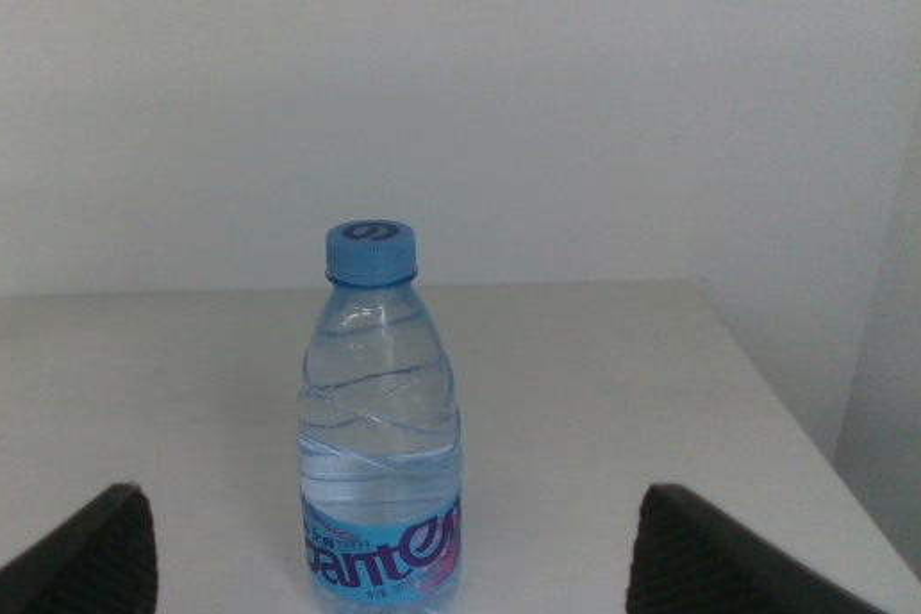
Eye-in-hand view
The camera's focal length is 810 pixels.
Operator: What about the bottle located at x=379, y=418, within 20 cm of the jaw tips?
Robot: Yes
